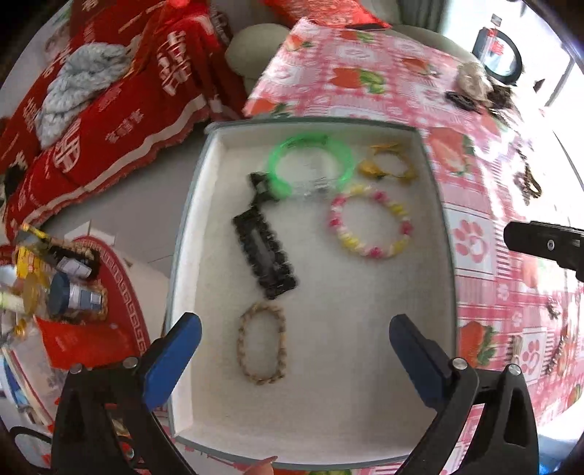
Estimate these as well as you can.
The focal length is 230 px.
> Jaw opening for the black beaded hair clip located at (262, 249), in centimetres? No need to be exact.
3 centimetres
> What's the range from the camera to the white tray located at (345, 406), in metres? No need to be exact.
0.14 metres
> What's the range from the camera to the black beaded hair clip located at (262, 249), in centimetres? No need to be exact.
18 centimetres
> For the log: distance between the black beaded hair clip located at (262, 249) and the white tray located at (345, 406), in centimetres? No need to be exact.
14 centimetres
